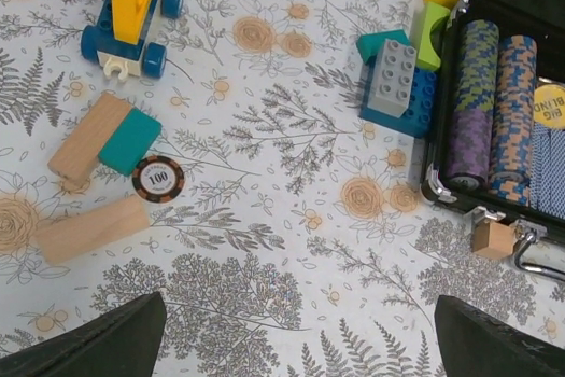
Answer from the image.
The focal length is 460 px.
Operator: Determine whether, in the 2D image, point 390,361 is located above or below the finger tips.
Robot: Point 390,361 appears below the finger tips in the 2D image.
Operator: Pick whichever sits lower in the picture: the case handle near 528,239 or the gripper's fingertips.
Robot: The gripper's fingertips are lower in the picture.
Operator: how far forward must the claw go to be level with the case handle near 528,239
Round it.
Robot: That'd be 18 cm.
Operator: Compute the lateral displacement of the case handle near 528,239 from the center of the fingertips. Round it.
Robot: 20 cm right, roughly.
